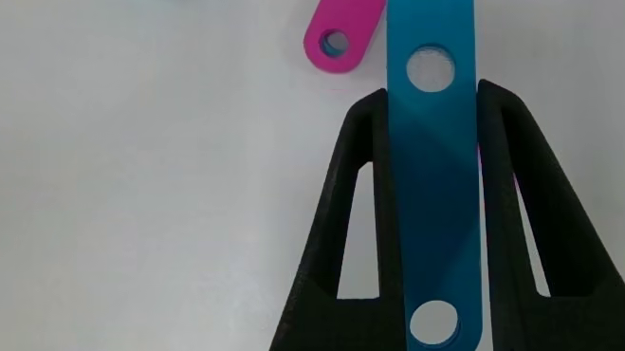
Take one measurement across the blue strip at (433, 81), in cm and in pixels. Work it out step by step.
Physical size ≈ 1.9 cm
Endpoints: (387, 83), (477, 81)
Size in pixels = √((477 - 387)² + (83 - 81)²) = 90 px
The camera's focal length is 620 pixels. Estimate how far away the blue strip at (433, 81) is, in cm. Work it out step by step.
Depth = focal length · physical size / size in pixels = 620 · 1.9 / 90 = 13.1 cm
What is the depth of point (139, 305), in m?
0.189
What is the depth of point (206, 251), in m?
0.192
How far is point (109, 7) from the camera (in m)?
0.201
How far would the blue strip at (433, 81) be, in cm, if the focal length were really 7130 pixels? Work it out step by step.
Depth = focal length · physical size / size in pixels = 7130 · 1.9 / 90 = 150.5 cm
